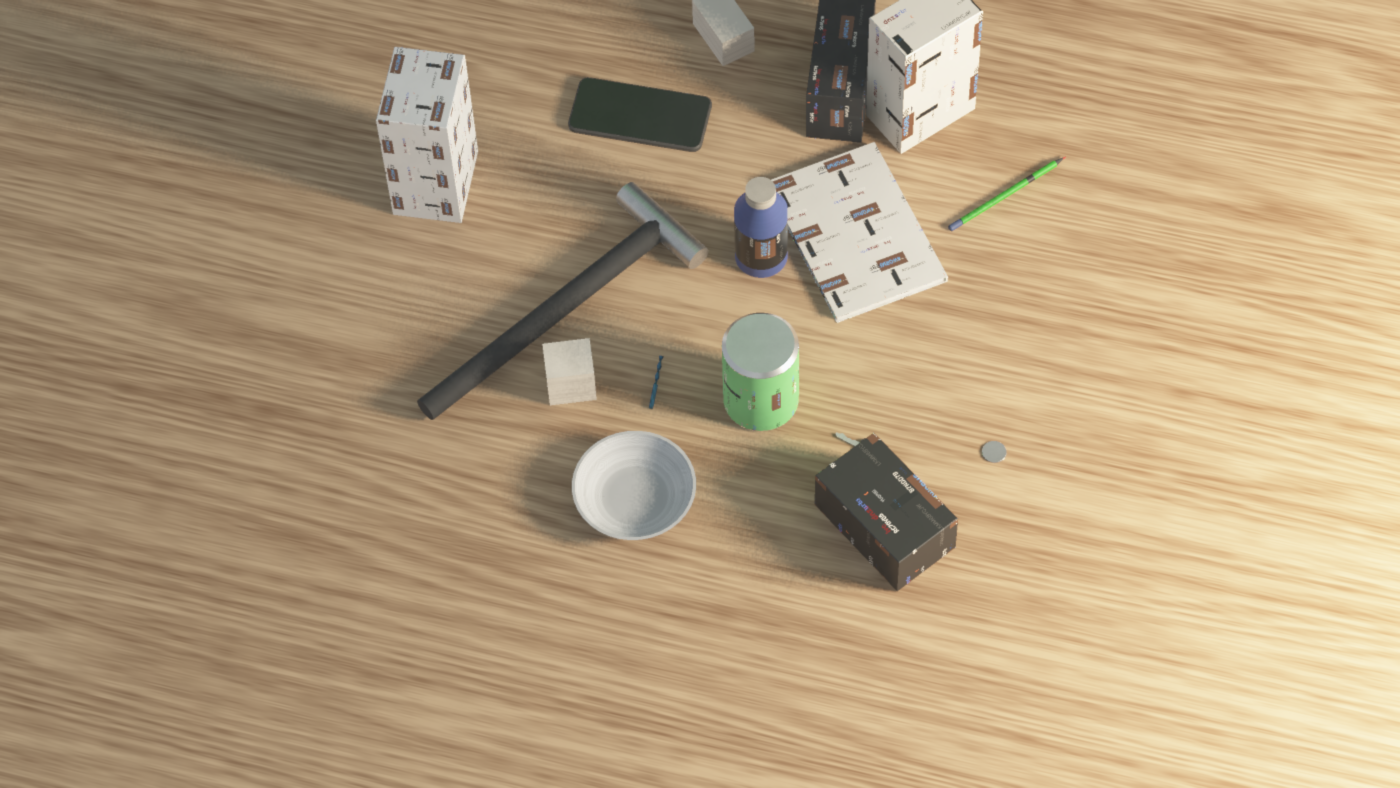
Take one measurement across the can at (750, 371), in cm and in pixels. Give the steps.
Physical span ~ 7.2 cm
Edges: (723, 371), (798, 371)
Apparent span = 798 - 723 = 75 px
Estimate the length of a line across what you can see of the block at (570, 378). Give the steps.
Physical span ~ 6.2 cm
Edges: (566, 341), (573, 402)
Apparent span = sqrt((573 - 566)**2 + (402 - 341)**2) = 61 px
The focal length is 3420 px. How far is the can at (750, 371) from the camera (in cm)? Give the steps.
Distance = focal length * physical span / apparent span = 3420 * 7.2 / 75 = 328.3 cm
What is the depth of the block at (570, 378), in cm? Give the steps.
Distance = focal length * physical span / apparent span = 3420 * 6.2 / 61 = 347.6 cm
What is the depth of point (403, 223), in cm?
348.3
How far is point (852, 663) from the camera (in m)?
3.224
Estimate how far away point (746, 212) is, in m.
3.364
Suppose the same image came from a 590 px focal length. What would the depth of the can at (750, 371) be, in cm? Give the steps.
Distance = focal length * physical span / apparent span = 590 * 7.2 / 75 = 56.6 cm
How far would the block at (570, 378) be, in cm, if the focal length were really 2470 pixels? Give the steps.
Distance = focal length * physical span / apparent span = 2470 * 6.2 / 61 = 251.0 cm
